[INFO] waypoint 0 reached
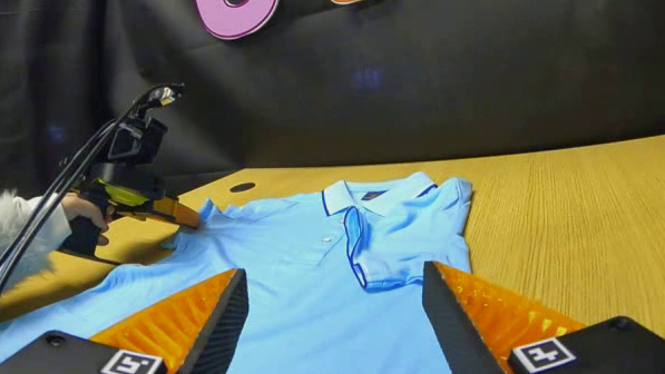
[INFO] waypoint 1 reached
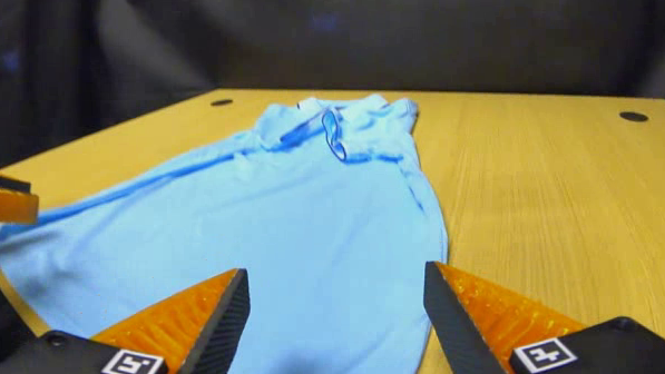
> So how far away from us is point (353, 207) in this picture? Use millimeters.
343
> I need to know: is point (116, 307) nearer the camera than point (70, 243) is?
yes
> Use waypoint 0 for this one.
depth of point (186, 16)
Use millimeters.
700
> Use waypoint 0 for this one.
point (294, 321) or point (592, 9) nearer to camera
point (294, 321)
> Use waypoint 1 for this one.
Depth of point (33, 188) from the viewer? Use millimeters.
390
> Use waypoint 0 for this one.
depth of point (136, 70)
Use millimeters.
848
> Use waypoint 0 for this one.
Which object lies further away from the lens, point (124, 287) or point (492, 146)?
point (492, 146)
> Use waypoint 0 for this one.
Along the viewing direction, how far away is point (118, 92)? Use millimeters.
868
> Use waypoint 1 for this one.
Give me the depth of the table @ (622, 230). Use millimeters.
233
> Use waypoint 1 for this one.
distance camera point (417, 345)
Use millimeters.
190
